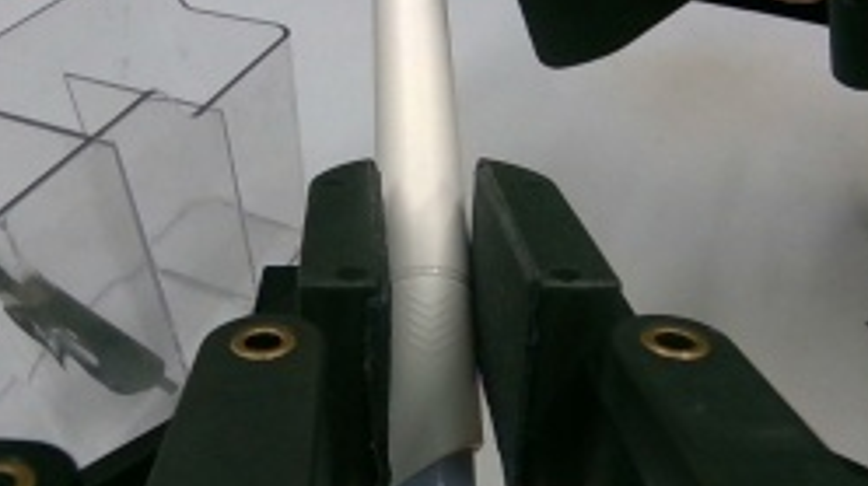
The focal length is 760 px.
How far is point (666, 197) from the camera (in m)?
0.306
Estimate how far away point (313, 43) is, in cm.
41.7
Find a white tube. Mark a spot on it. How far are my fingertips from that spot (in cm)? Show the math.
Where the fingertips would meet: at (408, 229), depth ≈ 10.8 cm
White tube: at (418, 152), depth ≈ 10.1 cm
Forward = object depth − fingertip depth = 10.1 − 10.8 = -0.7 cm
Right of the fingertips ≈ 0.1 cm
Down from the fingertips ≈ -1.0 cm
Distance = √(forward² + right² + down²) = √((-0.7)² + 0.1² + (-1.0)²) = 1.2 cm
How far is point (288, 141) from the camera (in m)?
0.254
